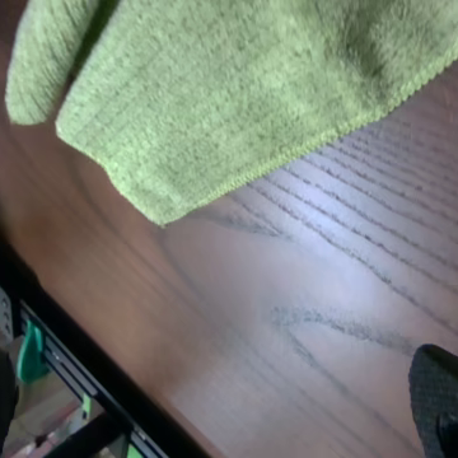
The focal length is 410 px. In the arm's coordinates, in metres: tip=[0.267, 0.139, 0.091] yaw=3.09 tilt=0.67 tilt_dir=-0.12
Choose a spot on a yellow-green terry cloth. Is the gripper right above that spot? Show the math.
Yellow-green terry cloth: at (224, 83)
Where the gripper would land: (364, 236)
Error right in the picture: about -0.060 m
Error up in the picture: about 0.059 m
Picture right, in the arm's axes = (cos(yaw), sin(yaw)) = (cos(3.09), sin(3.09)) = (-0.999, 0.052)
Picture up, in the arm's axes = (-sin(yaw), cos(yaw)) = (-0.052, -0.999)
Move = error right * picture right + error up * picture up = -0.060 * (-0.999, 0.052) + 0.059 * (-0.052, -0.999) = (0.057, -0.062) m
New position = tip + move = (0.267, 0.139) + (0.057, -0.062) = (0.324, 0.077) m
Distance to move = sqrt(0.057^2 + (-0.062)^2) = 0.084 m
Lined up (within 0.02 m)? 0.084 >= 0.02, so no
